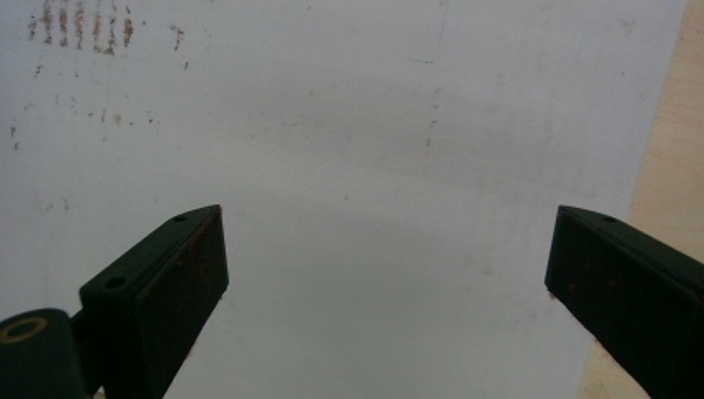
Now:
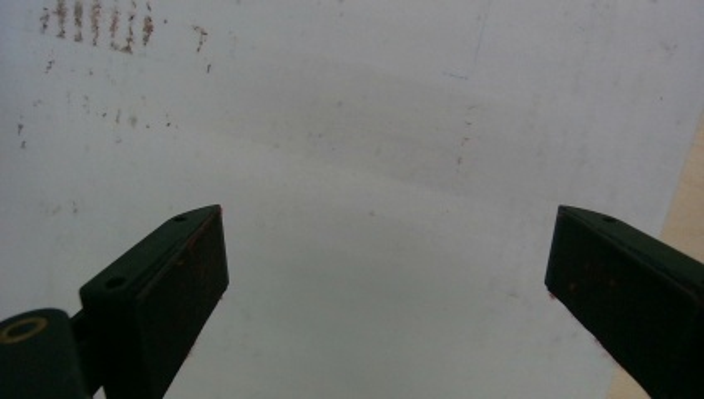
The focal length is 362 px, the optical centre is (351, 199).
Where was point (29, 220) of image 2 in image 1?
[24, 218]
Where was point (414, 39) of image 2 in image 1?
[379, 27]
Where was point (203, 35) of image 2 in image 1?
[180, 34]
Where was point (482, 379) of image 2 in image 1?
[461, 357]
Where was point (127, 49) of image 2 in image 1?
[109, 50]
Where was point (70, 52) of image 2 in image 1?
[57, 56]
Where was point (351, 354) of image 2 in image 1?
[333, 337]
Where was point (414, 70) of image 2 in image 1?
[380, 57]
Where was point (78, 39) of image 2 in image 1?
[64, 43]
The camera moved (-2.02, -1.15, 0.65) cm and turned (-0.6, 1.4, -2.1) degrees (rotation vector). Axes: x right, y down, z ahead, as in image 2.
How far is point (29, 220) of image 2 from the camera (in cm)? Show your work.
Match in image 1: (24, 218)
Lens distortion: small
Without the rotation = (24, 218) rotated by (0.6, -1.4, 2.1) degrees = (7, 202)
Parallax in x = 7 − 29 = -22 px
Pixels from centre = 7 − 351 = -344 px
Depth = (focal length × move right − pixels from centre × move ahead) / parallax = (362 × (-2.02) − (-344) × 0.65) / (-22) = (-731.24 − (-223.6)) / (-22) = -507.64 / (-22) = 23.1 cm
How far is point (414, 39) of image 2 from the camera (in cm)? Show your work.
Match in image 1: (379, 27)
Lens distortion: small
Without the rotation = (379, 27) rotated by (0.6, -1.4, 2.1) degrees = (377, 24)
Parallax in x = 377 − 414 = -37 px
Pixels from centre = 377 − 351 = 26 px
Depth = (focal length × move right − pixels from centre × move ahead) / parallax = (362 × (-2.02) − 26 × 0.65) / (-37) = (-731.24 − 16.9) / (-37) = -748.14 / (-37) = 20.2 cm
